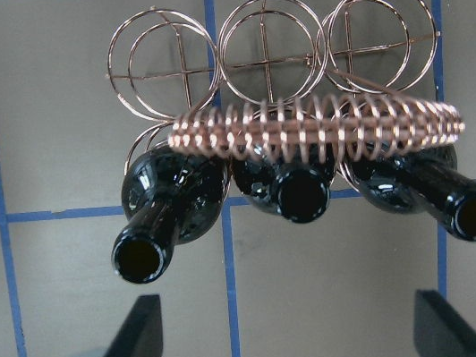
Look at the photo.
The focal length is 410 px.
What 3D move, in the hand's own frame, puts the fingertips on the bottle at [174, 192]? Round it. Spell it out.

left: six centimetres, then up: two centimetres, then forward: nine centimetres

